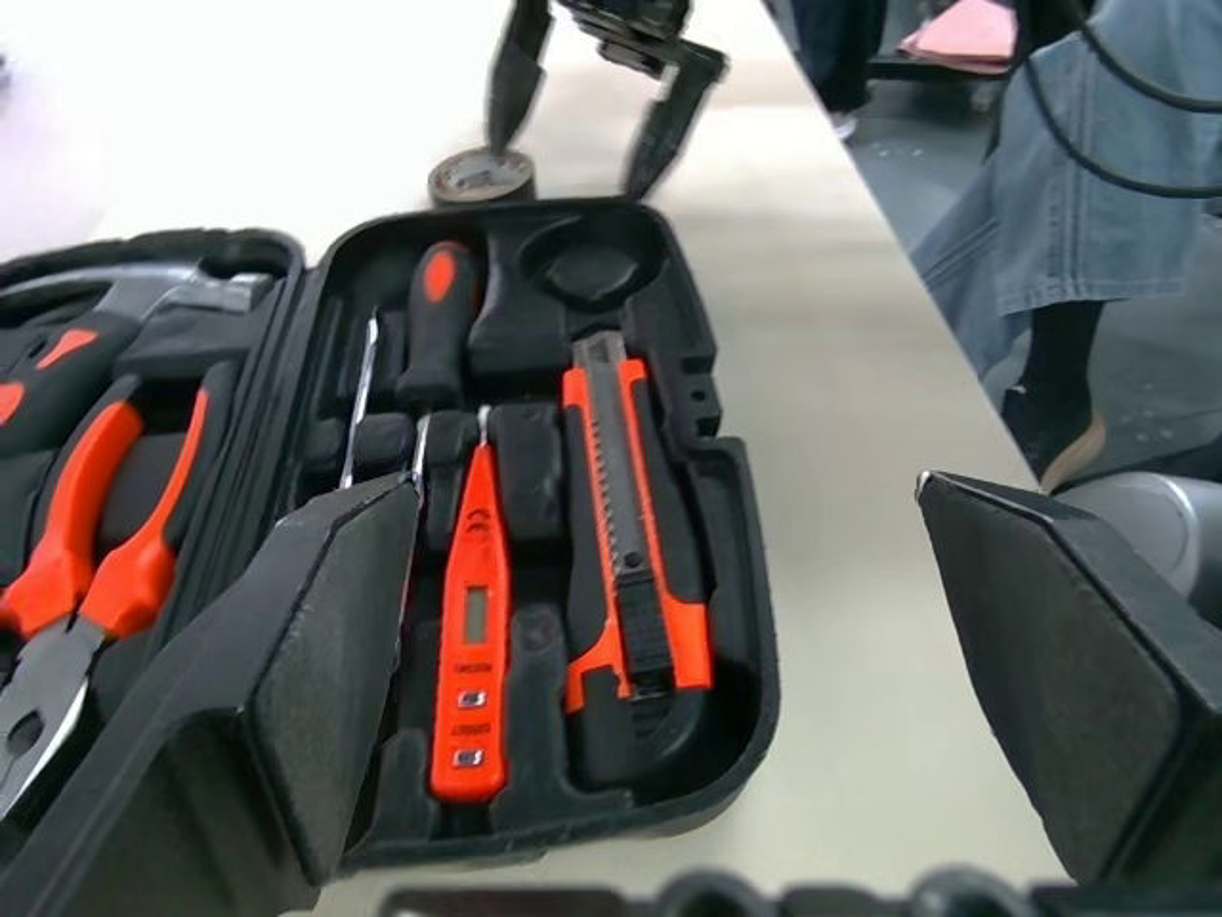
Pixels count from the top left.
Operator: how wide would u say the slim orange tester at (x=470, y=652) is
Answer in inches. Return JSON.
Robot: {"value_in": 0.7}
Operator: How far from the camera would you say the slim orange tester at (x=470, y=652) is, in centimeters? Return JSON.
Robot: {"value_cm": 18.6}
